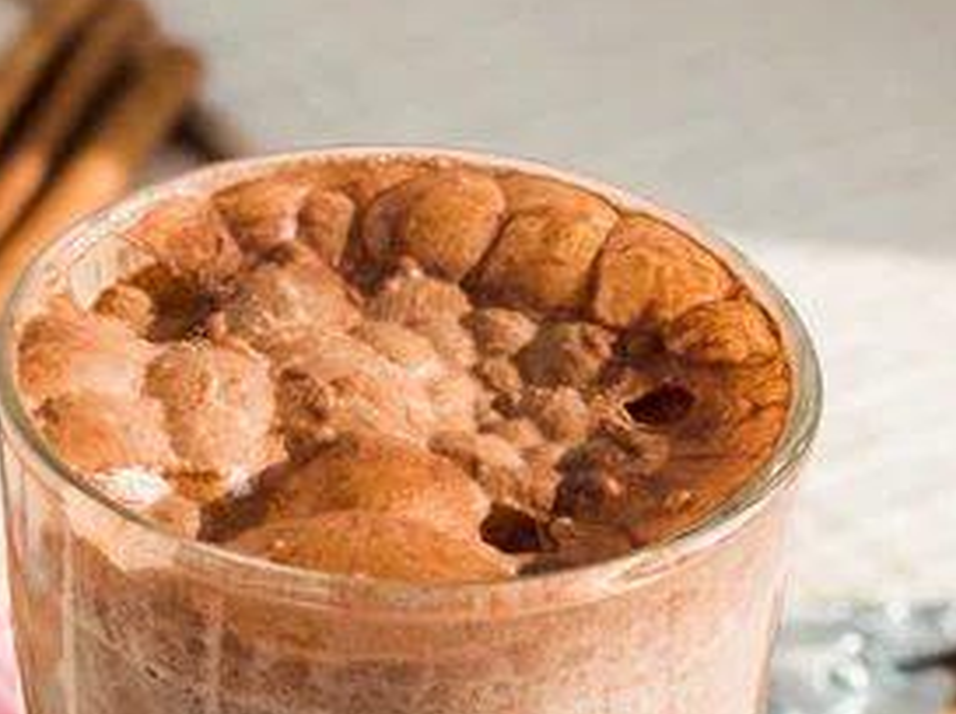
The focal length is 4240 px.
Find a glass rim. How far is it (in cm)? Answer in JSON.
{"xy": [400, 586], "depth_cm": 39.4}
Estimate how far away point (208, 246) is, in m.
0.442
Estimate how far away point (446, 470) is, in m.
0.417
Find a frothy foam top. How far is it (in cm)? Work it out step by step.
Location: (407, 369)
Opposite edges: (15, 348), (786, 383)
Apparent size = sqrt((786 - 15)**2 + (383 - 348)**2) = 772 px
Real size ~ 7.8 cm
Depth = focal length * real size / apparent size = 4240 * 7.8 / 772 = 42.8 cm
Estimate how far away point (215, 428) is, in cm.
41.9
